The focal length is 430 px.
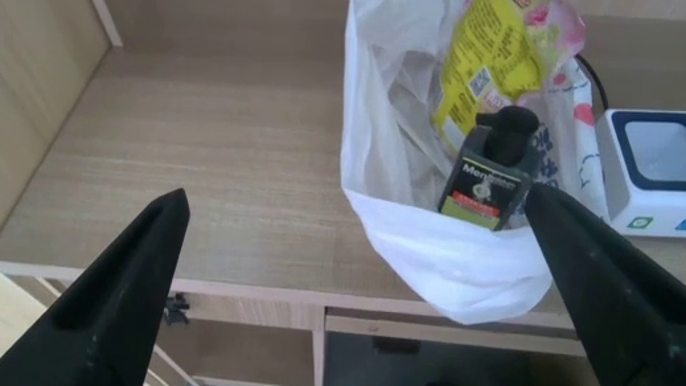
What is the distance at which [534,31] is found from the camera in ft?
1.203

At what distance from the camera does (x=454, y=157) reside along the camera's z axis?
48.6cm

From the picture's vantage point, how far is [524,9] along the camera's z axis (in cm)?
37.8

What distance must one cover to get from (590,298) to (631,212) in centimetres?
37.7

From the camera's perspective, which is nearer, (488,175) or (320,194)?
(488,175)

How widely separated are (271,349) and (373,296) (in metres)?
0.641

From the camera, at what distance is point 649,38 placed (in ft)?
2.169

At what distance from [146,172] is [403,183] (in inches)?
10.64

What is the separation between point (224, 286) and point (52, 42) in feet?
1.108

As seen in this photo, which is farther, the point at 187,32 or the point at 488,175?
the point at 187,32

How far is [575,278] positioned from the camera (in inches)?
4.26

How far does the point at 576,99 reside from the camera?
16.33 inches

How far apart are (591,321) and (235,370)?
931 millimetres

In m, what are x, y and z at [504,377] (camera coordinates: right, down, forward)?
(0.396, 0.455, 1.065)

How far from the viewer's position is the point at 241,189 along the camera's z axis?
0.445 meters

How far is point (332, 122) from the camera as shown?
0.516 meters

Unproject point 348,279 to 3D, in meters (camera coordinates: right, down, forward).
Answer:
(0.005, 0.079, 0.392)

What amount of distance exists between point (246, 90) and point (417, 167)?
234 millimetres

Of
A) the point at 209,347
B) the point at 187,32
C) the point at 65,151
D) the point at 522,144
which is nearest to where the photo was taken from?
the point at 522,144

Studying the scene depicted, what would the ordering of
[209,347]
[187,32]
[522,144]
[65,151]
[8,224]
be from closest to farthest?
[522,144] → [8,224] → [65,151] → [187,32] → [209,347]

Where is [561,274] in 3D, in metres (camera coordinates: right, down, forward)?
(0.057, 0.021, 0.116)

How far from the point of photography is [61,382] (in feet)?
0.217

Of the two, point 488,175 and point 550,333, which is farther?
point 550,333
